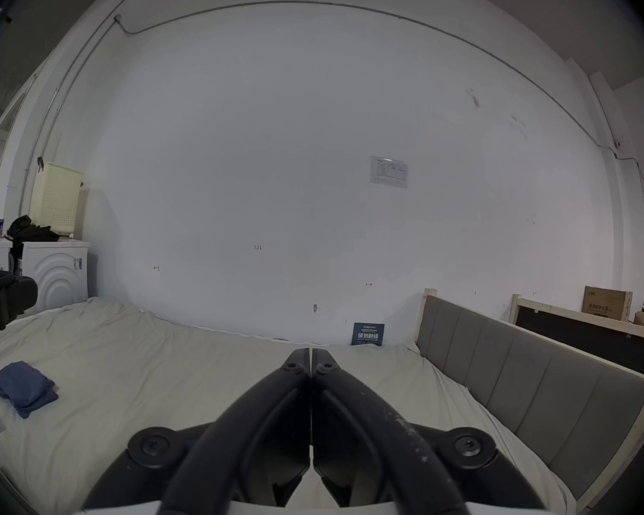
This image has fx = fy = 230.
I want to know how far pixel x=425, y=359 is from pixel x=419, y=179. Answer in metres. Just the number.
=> 0.976
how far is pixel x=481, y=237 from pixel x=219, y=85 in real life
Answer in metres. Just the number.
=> 1.978
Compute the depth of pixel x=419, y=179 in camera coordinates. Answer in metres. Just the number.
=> 1.198
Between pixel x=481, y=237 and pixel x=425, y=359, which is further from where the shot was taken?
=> pixel x=481, y=237
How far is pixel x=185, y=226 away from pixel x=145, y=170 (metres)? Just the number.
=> 0.529
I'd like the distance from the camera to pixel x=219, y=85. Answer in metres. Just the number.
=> 1.094
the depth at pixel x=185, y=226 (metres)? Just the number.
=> 1.122
